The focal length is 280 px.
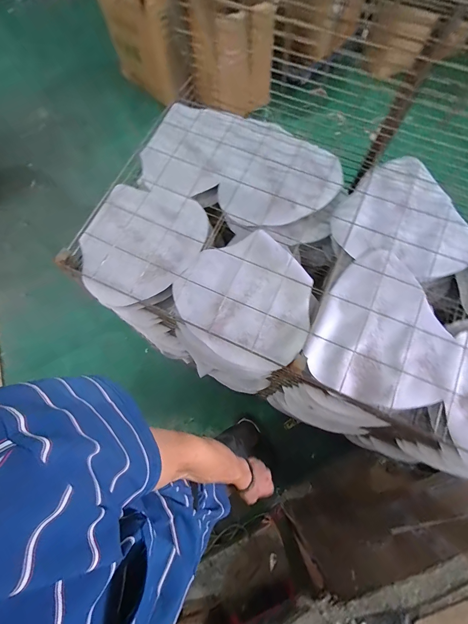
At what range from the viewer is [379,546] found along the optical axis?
734 millimetres

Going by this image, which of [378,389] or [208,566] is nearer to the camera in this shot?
[378,389]

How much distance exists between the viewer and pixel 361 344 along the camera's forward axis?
60.4 centimetres

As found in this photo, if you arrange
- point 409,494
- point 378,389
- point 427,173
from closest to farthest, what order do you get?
point 378,389 → point 427,173 → point 409,494

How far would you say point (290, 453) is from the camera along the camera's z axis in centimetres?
129.3

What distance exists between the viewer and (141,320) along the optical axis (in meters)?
0.736

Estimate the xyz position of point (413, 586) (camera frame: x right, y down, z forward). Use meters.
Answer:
(0.380, 0.581, 0.593)

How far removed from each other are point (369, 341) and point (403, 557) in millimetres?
555

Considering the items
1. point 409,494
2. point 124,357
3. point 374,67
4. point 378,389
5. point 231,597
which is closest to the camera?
point 378,389

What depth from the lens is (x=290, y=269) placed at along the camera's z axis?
648mm

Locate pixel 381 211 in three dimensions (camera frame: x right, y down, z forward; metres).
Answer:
(0.364, -0.248, 0.694)

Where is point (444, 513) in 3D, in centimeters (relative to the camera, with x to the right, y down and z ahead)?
(58.1, 55.4, 77.3)

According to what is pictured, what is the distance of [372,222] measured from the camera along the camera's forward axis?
0.686 metres

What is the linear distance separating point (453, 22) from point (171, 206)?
2.119ft

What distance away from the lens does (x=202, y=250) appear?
0.687 metres

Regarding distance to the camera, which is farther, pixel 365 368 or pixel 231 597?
pixel 231 597

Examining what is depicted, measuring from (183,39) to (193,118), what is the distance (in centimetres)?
20.6

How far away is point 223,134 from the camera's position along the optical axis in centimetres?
77.2

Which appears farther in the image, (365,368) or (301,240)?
(301,240)

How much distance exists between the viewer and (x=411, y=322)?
606mm

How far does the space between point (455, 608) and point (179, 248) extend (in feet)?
3.185

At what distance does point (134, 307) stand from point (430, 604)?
896 mm

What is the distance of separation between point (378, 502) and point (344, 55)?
1272mm
